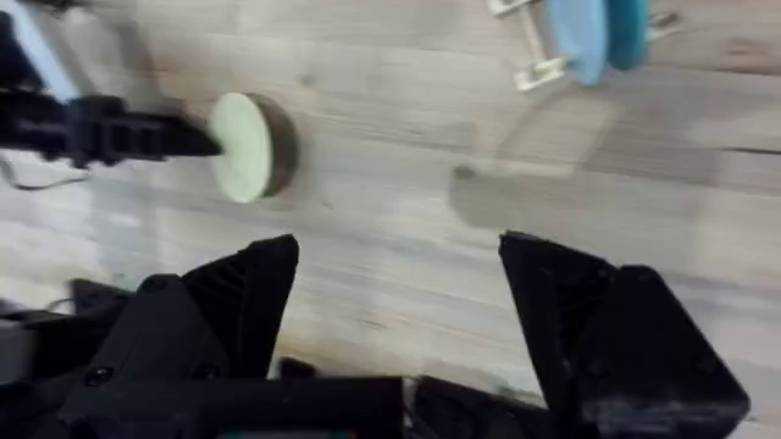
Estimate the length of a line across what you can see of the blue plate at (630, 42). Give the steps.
Physical span ≈ 2.2 cm
Edge pixels: (609, 35), (646, 35)
Span in the image = 646 - 609 = 37 px
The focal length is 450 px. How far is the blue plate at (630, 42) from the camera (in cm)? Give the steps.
Distance = focal length * physical span / span in the image = 450 * 2.2 / 37 = 26.8 cm
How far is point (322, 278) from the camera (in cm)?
50.2
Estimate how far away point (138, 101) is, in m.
0.529
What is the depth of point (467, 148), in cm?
42.4
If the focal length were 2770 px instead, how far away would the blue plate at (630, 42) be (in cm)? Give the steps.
Distance = focal length * physical span / span in the image = 2770 * 2.2 / 37 = 164.7 cm
